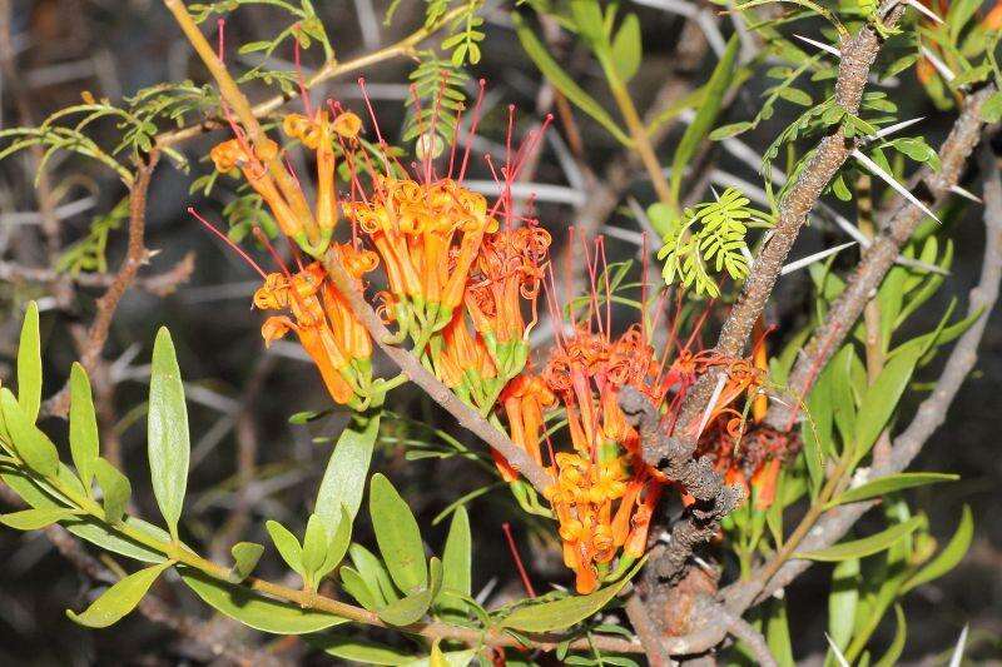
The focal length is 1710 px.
For the small green leaflet at (167, 432), the width is 0.8 centimetres.
Taking its longest dimension, the small green leaflet at (167, 432) measures about 4.1 centimetres.
Straight-line distance, the orange tubular flower at (322, 322) to the small green leaflet at (167, 432): 3.8 centimetres.
